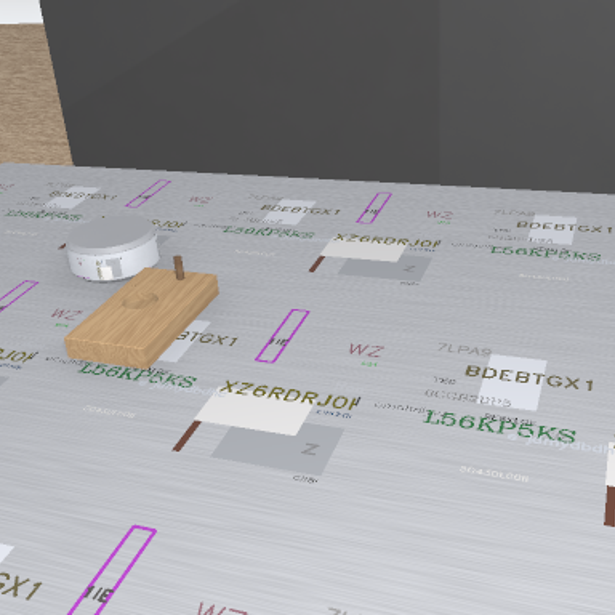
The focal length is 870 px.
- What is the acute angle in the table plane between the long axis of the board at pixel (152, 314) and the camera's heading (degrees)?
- 22 degrees
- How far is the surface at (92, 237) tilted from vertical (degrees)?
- 90 degrees
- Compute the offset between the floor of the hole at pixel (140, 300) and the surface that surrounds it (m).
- 0.007 m
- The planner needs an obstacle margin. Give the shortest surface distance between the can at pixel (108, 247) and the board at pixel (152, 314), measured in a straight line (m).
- 0.019 m
